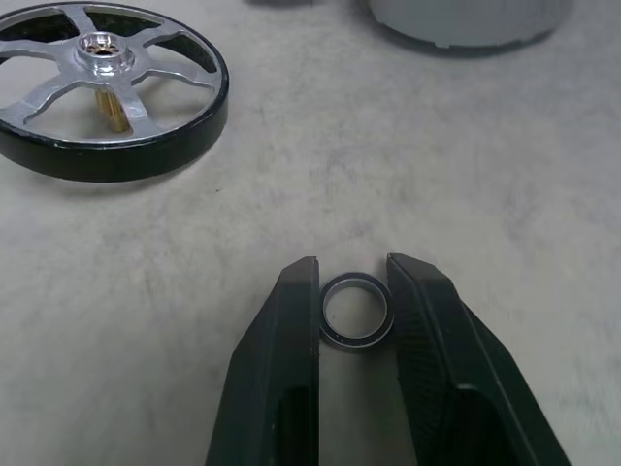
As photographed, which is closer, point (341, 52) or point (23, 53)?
point (23, 53)

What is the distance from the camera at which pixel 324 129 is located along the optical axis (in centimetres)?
14.0

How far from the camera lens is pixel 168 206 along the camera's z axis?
12.0 cm

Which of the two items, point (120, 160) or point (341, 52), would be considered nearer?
point (120, 160)

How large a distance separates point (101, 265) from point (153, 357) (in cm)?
3.4

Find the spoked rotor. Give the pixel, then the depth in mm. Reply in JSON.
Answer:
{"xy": [109, 89], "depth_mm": 114}

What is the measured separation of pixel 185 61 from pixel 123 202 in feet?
0.210

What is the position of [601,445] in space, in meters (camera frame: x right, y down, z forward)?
(0.064, 0.047, 0.084)

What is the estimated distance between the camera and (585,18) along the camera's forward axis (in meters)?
0.182

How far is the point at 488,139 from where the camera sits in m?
0.138

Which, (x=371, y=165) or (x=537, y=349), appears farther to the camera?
(x=371, y=165)

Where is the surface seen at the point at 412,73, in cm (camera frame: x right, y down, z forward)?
(4.2, -6.9, 15.9)

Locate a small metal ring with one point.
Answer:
[353,313]

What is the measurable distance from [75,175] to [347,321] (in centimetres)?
8.4

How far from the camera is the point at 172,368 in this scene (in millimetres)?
91

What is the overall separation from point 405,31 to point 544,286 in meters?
0.125

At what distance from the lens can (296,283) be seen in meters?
0.080

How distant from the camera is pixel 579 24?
17.9 cm

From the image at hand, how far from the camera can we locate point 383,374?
9.0 cm
